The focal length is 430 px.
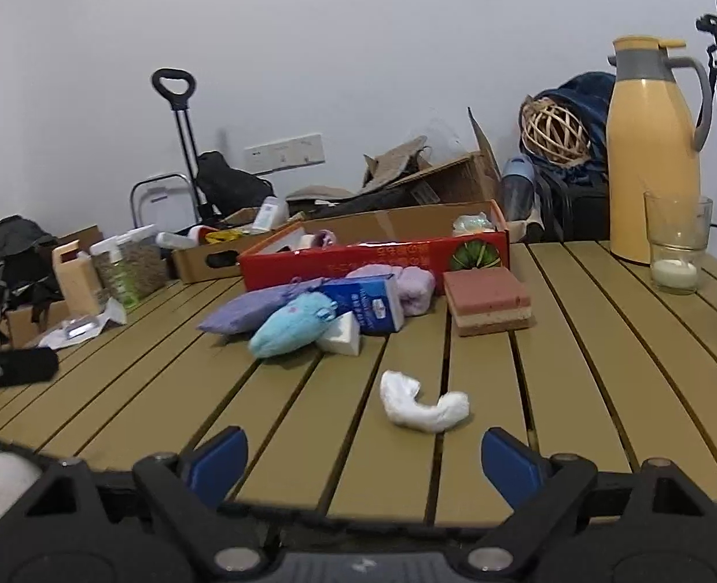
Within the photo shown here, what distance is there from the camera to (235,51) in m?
1.183

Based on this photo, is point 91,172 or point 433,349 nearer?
point 433,349

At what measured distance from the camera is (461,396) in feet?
0.859

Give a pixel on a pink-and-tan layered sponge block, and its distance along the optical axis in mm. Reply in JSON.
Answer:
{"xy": [486, 299], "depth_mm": 373}

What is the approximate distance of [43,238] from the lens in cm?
137.4

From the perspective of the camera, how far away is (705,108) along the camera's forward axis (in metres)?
0.362

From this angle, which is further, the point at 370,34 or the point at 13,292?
the point at 13,292

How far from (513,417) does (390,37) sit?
1.160m

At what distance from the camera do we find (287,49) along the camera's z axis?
1.155 m

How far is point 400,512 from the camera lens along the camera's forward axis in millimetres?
203

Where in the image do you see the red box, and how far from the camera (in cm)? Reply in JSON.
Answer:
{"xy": [365, 261], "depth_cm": 48.9}

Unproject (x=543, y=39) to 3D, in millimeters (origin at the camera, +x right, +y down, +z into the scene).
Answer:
(511, -726, 984)

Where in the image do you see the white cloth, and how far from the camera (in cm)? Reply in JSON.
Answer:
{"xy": [425, 417], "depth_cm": 26.0}

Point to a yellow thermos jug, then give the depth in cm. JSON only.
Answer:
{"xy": [651, 146], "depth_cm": 42.1}

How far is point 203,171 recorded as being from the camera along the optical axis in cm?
109.7

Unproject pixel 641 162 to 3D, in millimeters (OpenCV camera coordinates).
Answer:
(351, -171, 439)

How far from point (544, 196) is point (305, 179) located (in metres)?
0.812

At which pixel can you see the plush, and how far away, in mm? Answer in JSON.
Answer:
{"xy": [290, 328], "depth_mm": 373}

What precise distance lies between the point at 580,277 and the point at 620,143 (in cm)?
19.3

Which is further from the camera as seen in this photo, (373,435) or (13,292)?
(13,292)

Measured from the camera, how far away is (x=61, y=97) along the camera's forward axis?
1.334 metres

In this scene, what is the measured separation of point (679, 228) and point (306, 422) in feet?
1.379
